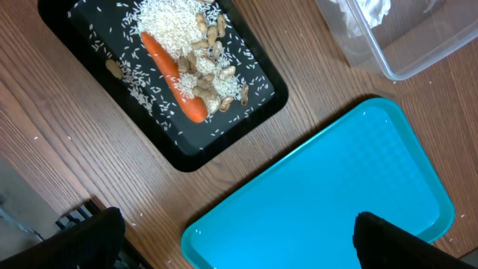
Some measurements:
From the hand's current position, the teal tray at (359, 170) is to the right.
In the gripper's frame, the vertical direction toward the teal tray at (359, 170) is down.
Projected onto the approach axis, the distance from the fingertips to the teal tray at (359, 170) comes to 0.262 meters.
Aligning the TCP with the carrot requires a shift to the left.
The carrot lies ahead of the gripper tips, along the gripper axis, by 0.236 meters.
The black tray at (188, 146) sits 0.280 meters from the gripper's fingertips.
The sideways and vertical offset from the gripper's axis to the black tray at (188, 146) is 0.077 meters to the left and 0.104 meters down.
